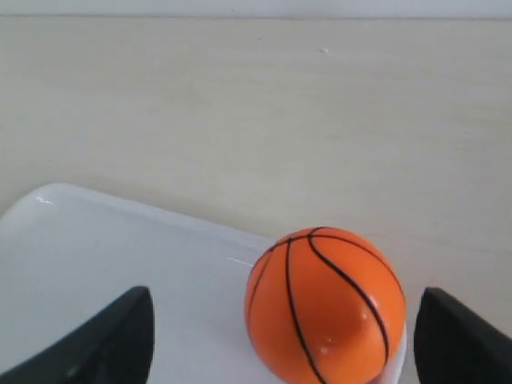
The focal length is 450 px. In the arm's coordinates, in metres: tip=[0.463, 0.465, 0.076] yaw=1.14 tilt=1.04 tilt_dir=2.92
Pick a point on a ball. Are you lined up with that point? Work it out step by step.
Ball: pixel (326, 304)
Going straight down, the gripper lands at: (303, 339)
Offset right in the picture ≈ 0.009 m
Offset up in the picture ≈ 0.007 m
Picture right, in the arm's axes = (cos(yaw), sin(yaw)) = (cos(1.14), sin(1.14)) = (0.418, 0.909)
Picture up, in the arm's axes = (-sin(yaw), cos(yaw)) = (-0.909, 0.418)
Move = offset right · picture right + offset up · picture up = 0.009 · (0.418, 0.909) + 0.007 · (-0.909, 0.418) = (-0.003, 0.011) m
New position = tip + move = (0.463, 0.465) + (-0.003, 0.011) = (0.460, 0.476) m
Distance to move = √((-0.003)² + 0.011²) = 0.011 m
Lined up (within 0.02 m)? 0.011 < 0.02, so yes
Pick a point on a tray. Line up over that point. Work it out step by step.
Tray: pixel (77, 245)
Going straight down, the gripper lands at: (303, 339)
Offset right in the picture ≈ -0.156 m
Offset up in the picture ≈ 0.093 m
Picture right, in the arm's axes = (cos(yaw), sin(yaw)) = (cos(1.14), sin(1.14)) = (0.418, 0.909)
Picture up, in the arm's axes = (-sin(yaw), cos(yaw)) = (-0.909, 0.418)
Move = offset right · picture right + offset up · picture up = -0.156 · (0.418, 0.909) + 0.093 · (-0.909, 0.418) = (-0.150, -0.103) m
New position = tip + move = (0.463, 0.465) + (-0.150, -0.103) = (0.313, 0.362) m
Distance to move = √((-0.150)² + (-0.103)²) = 0.182 m
Lined up to begin with (within 0.02 m)? 0.182 ≥ 0.02, so no
